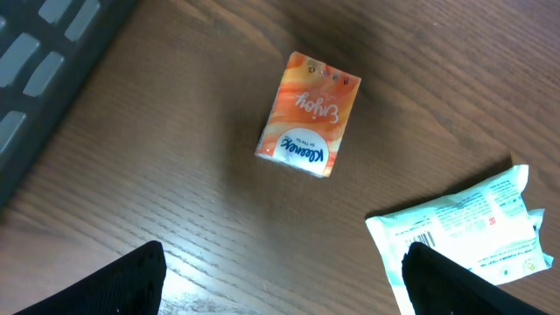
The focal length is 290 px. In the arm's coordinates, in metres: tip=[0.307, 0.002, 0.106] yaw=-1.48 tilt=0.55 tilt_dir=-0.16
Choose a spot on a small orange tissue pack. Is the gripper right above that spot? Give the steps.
Small orange tissue pack: at (318, 90)
Spot straight below the gripper: (256, 215)
Offset right in the picture ≈ 0.038 m
Offset up in the picture ≈ 0.087 m
Picture right, in the arm's axes = (cos(yaw), sin(yaw)) = (cos(-1.48), sin(-1.48)) = (0.091, -0.996)
Picture up, in the arm's axes = (-sin(yaw), cos(yaw)) = (0.996, 0.091)
Move = offset right × picture right + offset up × picture up = 0.038 × (0.091, -0.996) + 0.087 × (0.996, 0.091) = (0.090, -0.030) m
Target = tip + move = (0.307, 0.002) + (0.090, -0.030) = (0.397, -0.028) m
Length of the move = √(0.090² + (-0.030)²) = 0.095 m
Lined up (within 0.02 m)? 0.095 ≥ 0.02, so no
